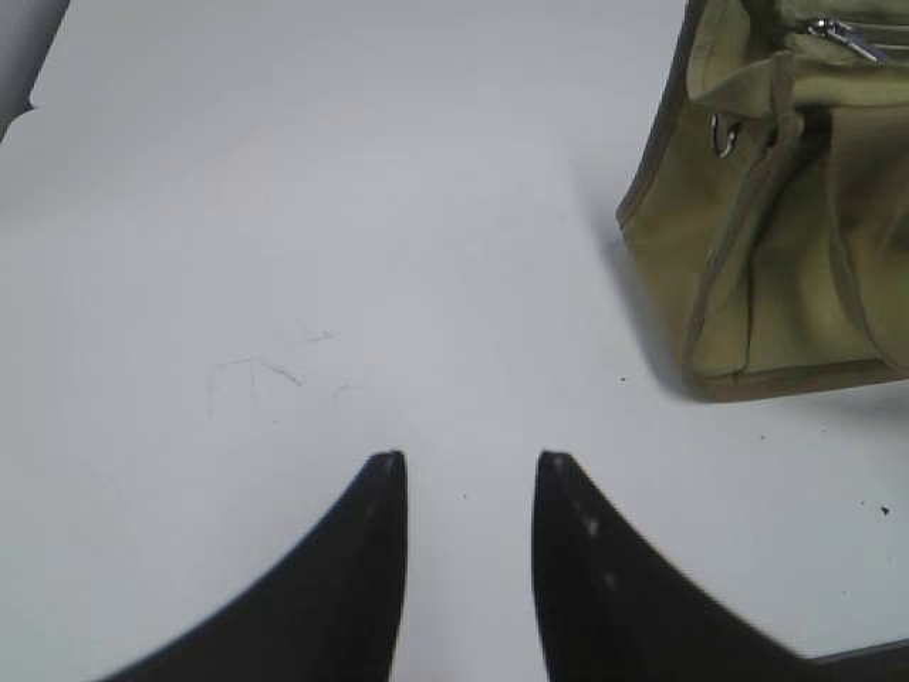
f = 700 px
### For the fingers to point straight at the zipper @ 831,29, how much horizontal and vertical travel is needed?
The move is 172 mm to the right and 84 mm up.

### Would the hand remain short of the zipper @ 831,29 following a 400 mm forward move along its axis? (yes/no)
no

